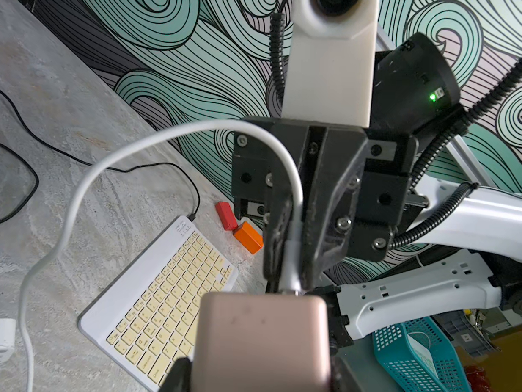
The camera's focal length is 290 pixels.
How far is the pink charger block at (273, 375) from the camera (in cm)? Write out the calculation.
True size ≈ 4.2 cm
Edges: (190, 375), (331, 375)
Apparent size = 331 − 190 = 141 px
Distance = focal length × true size ÷ apparent size = 290 × 4.2 ÷ 141 = 8.6 cm
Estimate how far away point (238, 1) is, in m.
0.534
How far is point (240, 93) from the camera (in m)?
0.614
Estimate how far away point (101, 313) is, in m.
0.337
